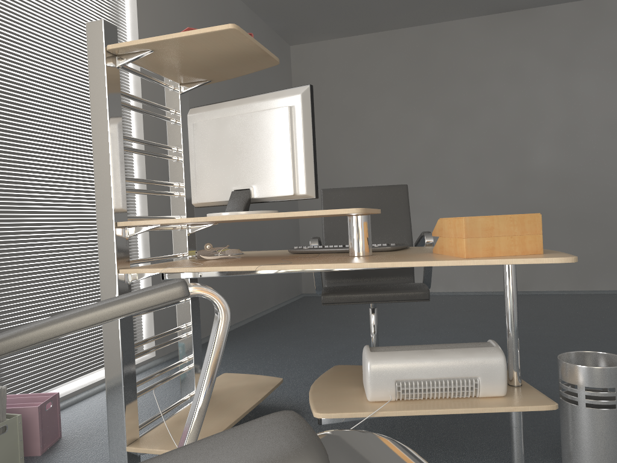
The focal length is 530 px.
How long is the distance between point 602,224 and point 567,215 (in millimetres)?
343

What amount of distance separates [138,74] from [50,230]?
3.83ft

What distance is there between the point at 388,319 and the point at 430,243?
7.22ft

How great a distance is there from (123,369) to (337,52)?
5182 millimetres

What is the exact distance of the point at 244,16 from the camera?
16.7ft

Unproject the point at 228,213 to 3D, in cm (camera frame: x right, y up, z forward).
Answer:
(-26, 6, 172)

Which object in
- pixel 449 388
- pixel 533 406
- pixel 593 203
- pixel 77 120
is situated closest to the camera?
pixel 533 406

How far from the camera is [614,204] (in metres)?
5.40

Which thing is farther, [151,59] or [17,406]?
[17,406]

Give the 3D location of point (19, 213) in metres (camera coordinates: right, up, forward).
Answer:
(-1.38, 0.09, 2.55)

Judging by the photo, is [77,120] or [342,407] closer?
[342,407]

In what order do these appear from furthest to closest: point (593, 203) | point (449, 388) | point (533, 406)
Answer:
1. point (593, 203)
2. point (449, 388)
3. point (533, 406)

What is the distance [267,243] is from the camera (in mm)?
5405

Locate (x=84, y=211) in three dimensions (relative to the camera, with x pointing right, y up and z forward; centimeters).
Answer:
(-125, 11, 298)

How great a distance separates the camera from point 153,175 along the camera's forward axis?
3.52 m

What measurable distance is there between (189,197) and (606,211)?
4744 millimetres

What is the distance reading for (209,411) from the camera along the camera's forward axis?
6.86ft

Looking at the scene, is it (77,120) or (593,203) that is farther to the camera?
(593,203)

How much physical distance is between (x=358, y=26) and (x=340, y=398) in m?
5.01

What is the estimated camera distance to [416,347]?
1.73m

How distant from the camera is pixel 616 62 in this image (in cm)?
537

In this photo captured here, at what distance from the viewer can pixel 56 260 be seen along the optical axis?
2.77 m

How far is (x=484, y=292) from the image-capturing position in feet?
19.0
